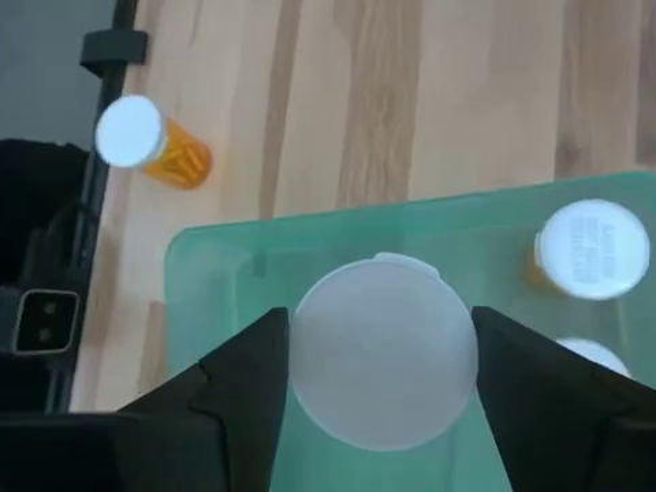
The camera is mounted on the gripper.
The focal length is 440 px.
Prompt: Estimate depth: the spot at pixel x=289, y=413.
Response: Approximately 28.4 centimetres.

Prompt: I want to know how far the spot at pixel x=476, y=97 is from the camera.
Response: Approximately 28.2 centimetres.

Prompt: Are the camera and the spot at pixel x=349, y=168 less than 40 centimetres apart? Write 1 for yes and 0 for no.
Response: 1

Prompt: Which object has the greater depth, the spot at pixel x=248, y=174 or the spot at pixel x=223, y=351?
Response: The spot at pixel x=248, y=174.

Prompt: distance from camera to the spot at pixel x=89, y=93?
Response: Approximately 36.6 centimetres.

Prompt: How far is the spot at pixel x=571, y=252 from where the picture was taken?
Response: Approximately 19.0 centimetres.

